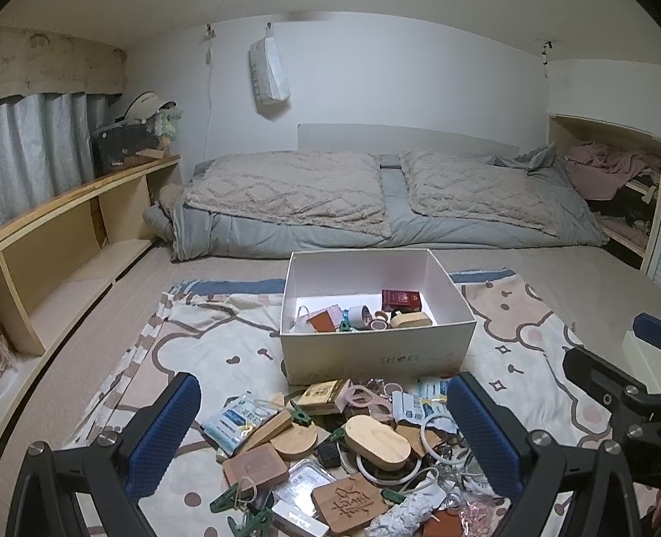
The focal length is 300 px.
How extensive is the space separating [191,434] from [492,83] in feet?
5.786

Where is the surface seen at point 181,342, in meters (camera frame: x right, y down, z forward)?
(-0.295, 0.143, 0.521)

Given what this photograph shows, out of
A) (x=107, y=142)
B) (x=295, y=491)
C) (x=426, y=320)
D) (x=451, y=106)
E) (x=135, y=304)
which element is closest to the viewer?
(x=295, y=491)

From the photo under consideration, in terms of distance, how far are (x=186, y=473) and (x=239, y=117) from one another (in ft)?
4.287

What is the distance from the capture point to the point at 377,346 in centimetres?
42.5

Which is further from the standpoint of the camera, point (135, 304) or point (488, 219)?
point (488, 219)

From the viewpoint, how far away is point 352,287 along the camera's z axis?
2.230 feet

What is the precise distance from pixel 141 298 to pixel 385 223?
30.96 inches

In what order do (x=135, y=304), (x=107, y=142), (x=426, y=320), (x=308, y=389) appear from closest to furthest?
(x=308, y=389) → (x=426, y=320) → (x=135, y=304) → (x=107, y=142)

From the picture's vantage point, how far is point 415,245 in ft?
3.282

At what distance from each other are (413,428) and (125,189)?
117.4 cm

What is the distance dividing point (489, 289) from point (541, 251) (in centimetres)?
52.2

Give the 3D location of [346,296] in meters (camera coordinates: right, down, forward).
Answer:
(0.037, 0.064, 0.684)

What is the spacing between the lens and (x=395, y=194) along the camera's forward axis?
3.726 feet

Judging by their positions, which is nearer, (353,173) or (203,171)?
(353,173)

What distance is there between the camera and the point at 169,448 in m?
0.073

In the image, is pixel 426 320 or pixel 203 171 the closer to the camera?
pixel 426 320

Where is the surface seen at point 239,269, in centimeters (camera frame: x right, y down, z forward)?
(-26.8, 0.2, 84.9)

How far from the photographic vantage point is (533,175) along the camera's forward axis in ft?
3.969

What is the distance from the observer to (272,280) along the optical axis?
2.450 ft

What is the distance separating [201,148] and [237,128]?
0.195m

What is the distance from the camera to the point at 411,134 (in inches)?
48.78

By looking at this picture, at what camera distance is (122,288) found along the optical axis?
0.705 m
